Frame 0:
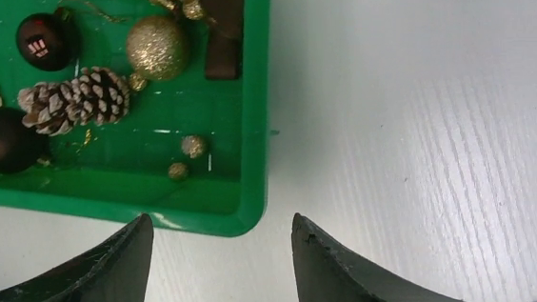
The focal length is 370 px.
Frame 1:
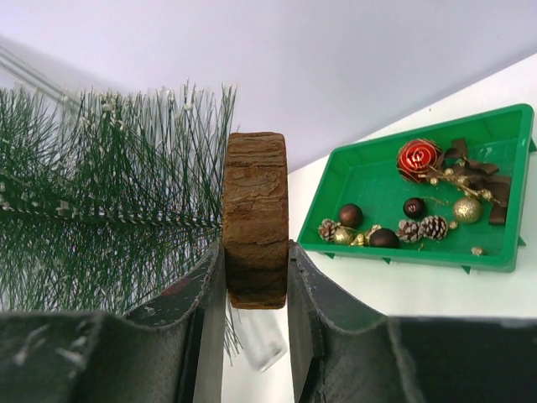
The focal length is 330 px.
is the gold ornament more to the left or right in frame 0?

Left.

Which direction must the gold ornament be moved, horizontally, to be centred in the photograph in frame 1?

Left.

